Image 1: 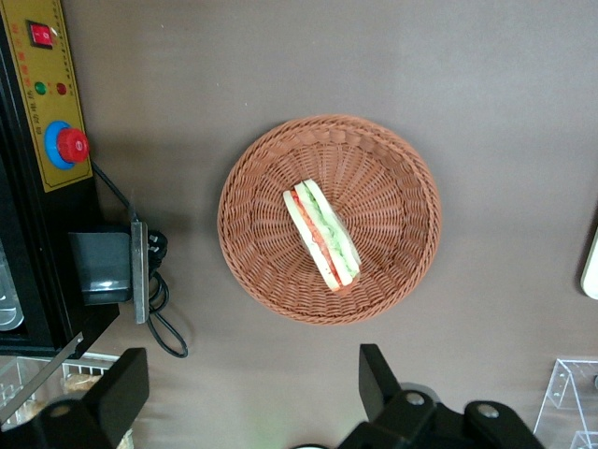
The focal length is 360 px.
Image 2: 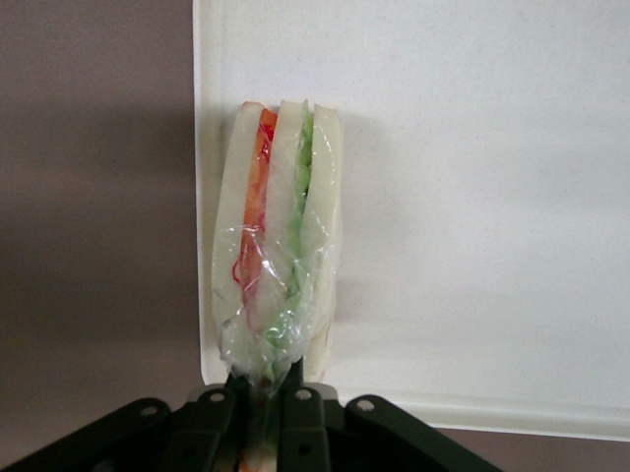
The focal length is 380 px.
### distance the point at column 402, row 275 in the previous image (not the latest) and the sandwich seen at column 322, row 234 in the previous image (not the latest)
14.3 centimetres

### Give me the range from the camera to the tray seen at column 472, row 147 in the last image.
20.0 centimetres

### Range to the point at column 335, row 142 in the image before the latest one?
48.0 centimetres

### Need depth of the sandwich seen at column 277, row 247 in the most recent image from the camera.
12.7 centimetres

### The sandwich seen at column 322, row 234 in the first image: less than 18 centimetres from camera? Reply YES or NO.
NO

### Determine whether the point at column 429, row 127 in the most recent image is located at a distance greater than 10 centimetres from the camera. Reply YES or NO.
YES

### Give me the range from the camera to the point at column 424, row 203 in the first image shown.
46.8 centimetres

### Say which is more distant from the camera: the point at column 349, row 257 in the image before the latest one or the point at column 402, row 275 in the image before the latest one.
the point at column 402, row 275 in the image before the latest one

